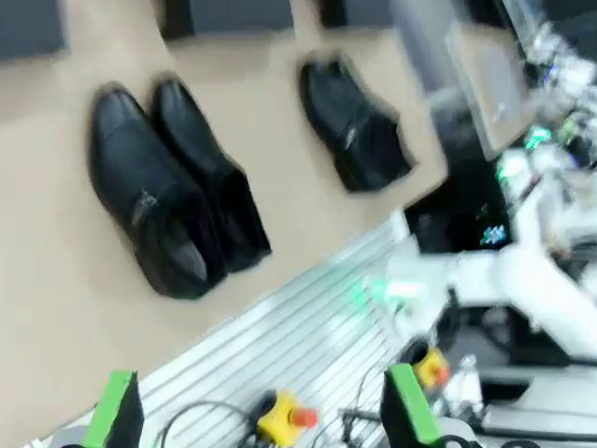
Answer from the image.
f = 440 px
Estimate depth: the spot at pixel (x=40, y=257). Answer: 41.0 cm
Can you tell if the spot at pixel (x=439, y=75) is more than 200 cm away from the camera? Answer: yes
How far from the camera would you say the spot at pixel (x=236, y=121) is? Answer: 63.2 cm
